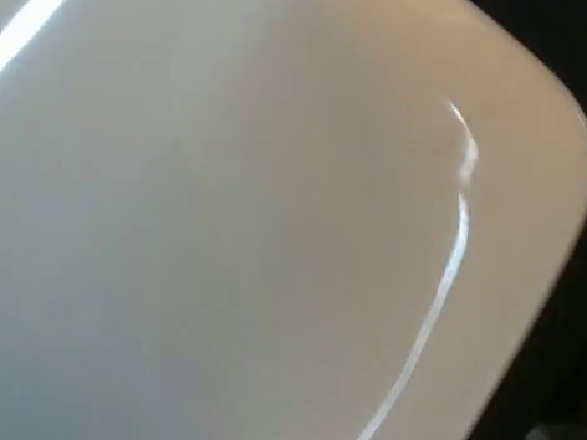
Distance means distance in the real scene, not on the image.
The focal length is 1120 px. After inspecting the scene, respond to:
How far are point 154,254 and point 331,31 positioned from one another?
0.092 metres

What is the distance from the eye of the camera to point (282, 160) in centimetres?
33.1

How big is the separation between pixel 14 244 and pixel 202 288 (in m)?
0.053

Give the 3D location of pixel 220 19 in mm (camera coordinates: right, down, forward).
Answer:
(-22, -60, 336)

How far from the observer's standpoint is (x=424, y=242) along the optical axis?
1.098 ft

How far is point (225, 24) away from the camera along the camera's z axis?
0.336 meters

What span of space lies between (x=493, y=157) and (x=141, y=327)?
118 mm

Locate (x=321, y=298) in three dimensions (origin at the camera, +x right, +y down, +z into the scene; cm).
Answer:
(0.8, 2.3, 32.2)

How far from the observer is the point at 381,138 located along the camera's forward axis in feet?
1.121

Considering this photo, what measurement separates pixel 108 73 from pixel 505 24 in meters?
0.132

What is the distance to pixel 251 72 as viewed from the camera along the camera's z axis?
335 mm

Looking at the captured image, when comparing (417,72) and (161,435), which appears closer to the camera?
(161,435)

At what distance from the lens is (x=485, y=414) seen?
1.104 feet

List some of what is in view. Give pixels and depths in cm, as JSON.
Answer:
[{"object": "plate", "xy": [70, 195], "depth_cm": 30.7}]

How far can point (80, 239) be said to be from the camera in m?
0.305

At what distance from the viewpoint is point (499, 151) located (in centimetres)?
34.3
